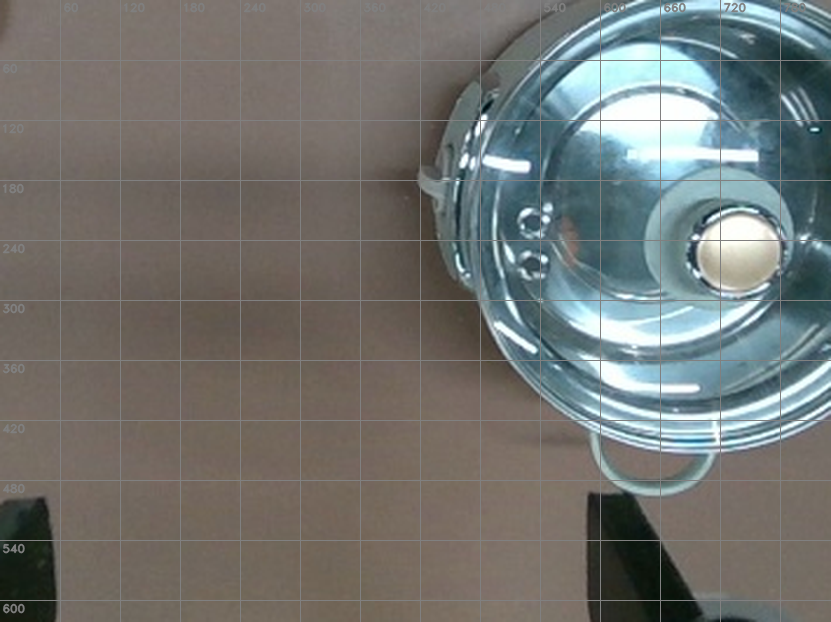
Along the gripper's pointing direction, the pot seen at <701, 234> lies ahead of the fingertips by 24.7 centimetres.
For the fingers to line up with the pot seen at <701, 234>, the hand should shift 15.8 centimetres to the right.
